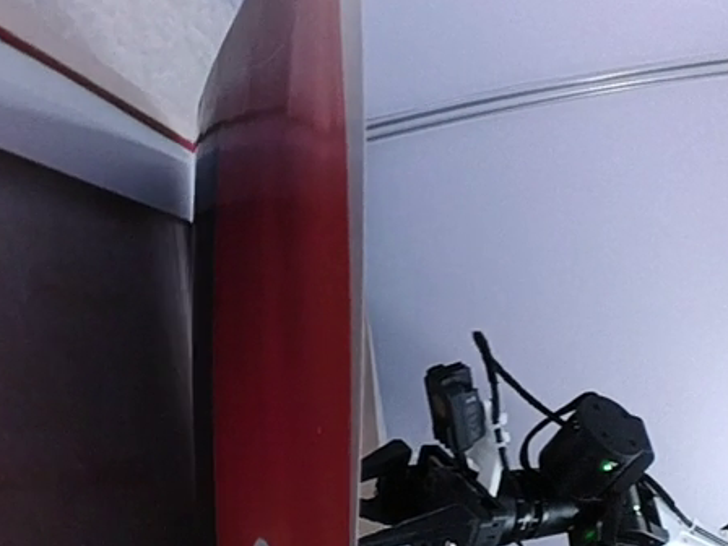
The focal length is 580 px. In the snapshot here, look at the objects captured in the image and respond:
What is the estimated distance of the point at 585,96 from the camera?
88.6 centimetres

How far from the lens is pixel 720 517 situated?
73.1 centimetres

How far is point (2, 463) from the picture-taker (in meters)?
0.18

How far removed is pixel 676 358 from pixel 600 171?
31.7 cm

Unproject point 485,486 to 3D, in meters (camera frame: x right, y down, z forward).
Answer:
(0.083, 0.144, 0.367)

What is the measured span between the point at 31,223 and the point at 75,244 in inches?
1.23

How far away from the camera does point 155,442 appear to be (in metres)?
0.29

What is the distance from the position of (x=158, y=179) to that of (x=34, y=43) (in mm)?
123

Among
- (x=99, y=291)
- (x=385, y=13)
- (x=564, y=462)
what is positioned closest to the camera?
(x=99, y=291)

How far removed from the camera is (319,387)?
0.10 meters

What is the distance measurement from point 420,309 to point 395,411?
0.543ft

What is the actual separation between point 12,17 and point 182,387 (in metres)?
0.23

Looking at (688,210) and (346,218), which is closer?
(346,218)

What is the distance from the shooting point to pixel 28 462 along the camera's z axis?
0.20 metres

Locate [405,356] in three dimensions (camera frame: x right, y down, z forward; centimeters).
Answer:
(6.5, 13.1, 89.4)

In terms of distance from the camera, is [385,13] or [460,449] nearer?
[460,449]

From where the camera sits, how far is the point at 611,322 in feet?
2.70

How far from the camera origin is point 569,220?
864mm

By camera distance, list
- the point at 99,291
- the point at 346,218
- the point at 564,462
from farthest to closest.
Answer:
the point at 564,462 → the point at 99,291 → the point at 346,218

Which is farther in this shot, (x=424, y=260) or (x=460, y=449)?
(x=424, y=260)

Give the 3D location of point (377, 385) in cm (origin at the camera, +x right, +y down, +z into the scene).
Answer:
(2.1, 16.7, 84.1)

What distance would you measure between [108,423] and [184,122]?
230mm

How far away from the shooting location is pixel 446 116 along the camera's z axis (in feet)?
3.02
